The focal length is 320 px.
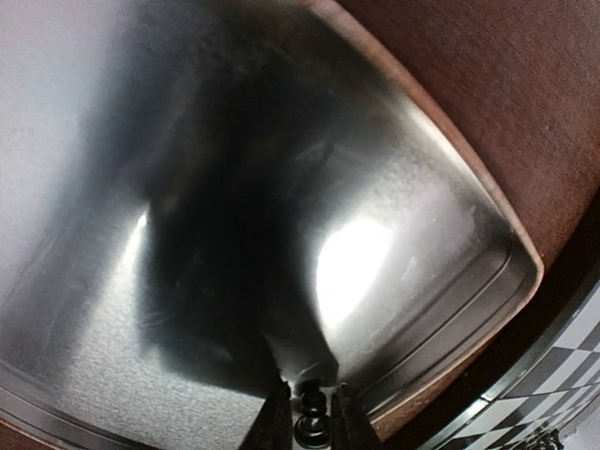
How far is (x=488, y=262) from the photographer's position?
0.081 m

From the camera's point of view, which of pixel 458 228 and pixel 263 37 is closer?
pixel 263 37

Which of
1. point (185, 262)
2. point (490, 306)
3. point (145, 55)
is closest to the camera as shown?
point (145, 55)

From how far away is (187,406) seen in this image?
0.093 meters

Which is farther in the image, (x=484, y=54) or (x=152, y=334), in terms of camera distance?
(x=152, y=334)

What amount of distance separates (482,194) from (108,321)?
0.102 metres

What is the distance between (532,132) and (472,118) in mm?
21

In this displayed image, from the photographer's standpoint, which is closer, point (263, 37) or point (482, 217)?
point (263, 37)

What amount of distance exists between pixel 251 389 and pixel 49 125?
0.092m

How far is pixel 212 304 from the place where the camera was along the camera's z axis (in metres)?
0.073

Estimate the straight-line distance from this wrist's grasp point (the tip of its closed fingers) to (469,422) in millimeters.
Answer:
78

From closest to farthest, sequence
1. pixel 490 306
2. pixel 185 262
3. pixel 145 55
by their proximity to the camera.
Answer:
pixel 145 55 → pixel 185 262 → pixel 490 306

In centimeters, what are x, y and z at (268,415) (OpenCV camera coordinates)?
(-1.0, 4.7, 7.2)

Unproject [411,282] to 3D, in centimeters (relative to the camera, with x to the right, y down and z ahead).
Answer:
(2.7, 1.3, 8.0)

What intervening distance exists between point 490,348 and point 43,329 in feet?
0.515

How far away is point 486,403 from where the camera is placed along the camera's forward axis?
104 mm

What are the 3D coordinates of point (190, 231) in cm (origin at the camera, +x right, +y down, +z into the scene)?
(-2.4, -0.1, 6.3)

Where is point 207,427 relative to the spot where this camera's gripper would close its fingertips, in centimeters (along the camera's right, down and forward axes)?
(-4.0, 2.1, 0.8)

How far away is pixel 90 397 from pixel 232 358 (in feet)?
0.208

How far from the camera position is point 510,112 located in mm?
61

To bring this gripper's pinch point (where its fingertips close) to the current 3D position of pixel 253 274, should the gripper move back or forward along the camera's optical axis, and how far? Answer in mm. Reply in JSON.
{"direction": "back", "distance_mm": 23}

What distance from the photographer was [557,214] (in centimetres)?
8.0

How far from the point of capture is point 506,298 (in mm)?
84

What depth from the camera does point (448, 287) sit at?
8.3 cm

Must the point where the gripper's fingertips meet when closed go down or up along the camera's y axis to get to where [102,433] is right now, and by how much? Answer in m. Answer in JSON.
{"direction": "down", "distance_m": 0.034}

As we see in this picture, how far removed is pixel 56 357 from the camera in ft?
0.244

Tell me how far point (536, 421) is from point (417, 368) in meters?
0.158
